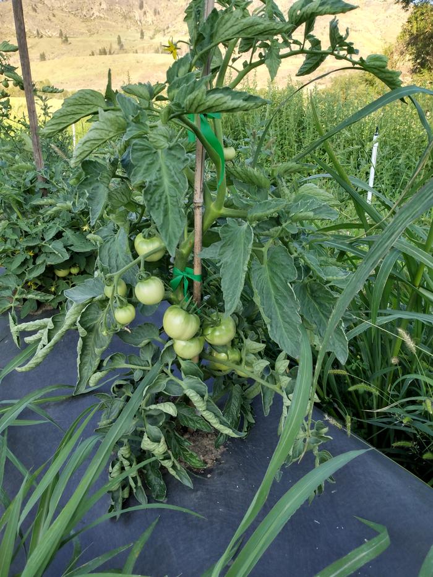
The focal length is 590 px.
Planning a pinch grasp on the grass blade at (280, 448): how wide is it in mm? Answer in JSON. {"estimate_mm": 22}
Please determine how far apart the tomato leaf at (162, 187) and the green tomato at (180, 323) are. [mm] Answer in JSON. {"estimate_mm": 281}
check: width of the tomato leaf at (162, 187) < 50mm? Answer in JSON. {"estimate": false}
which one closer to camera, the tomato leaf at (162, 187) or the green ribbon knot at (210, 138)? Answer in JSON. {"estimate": "tomato leaf"}
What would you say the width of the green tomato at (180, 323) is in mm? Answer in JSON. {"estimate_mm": 64}
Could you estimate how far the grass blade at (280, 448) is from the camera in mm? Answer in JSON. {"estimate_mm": 904}
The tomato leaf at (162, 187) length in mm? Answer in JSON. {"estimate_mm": 159}
